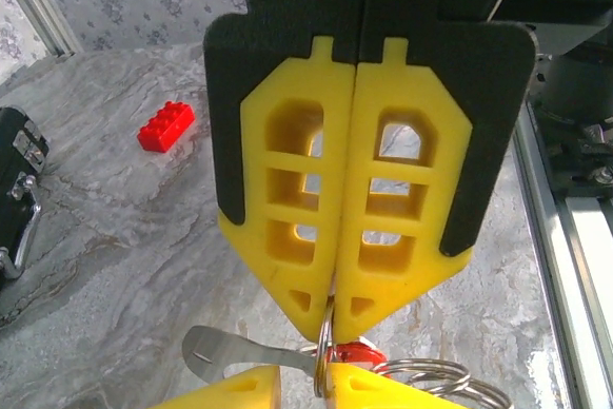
Which way, right or left, would I slide the gripper in a photo edit to move it away from the red block at column 166, row 125?
=> right
Of the gripper's right or left sides in the wrist camera view, which one has the red block at column 166, row 125?
=> left
